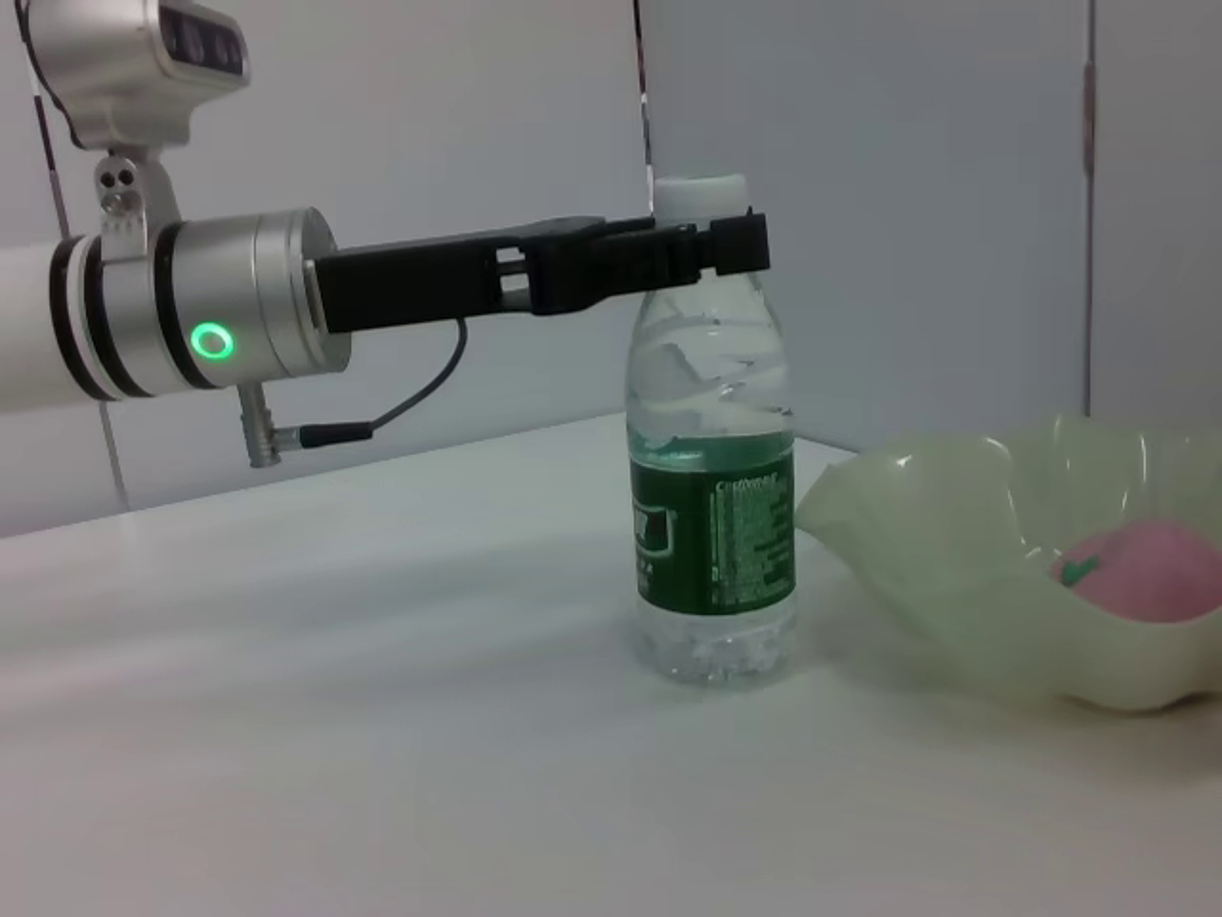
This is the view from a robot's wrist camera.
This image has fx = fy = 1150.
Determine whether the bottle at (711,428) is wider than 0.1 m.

no

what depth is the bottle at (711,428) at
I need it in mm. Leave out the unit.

400

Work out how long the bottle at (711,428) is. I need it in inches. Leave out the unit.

5.8

